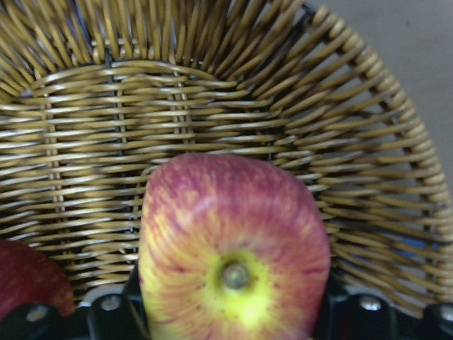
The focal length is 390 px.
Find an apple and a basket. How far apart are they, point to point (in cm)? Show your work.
Apple: pixel (234, 254), depth ≈ 11.1 cm
Basket: pixel (81, 63), depth ≈ 18.8 cm
Gap in the image plane ≈ 9.5 cm
Depth gap = 18.8 - 11.1 = 7.7 cm
Straight-line distance = √(gap in the image plane² + depth gap²) = √(9.5² + 7.7²) = 12.2 cm
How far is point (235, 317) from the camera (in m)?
0.115
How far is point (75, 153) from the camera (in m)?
0.193
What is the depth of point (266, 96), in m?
0.182
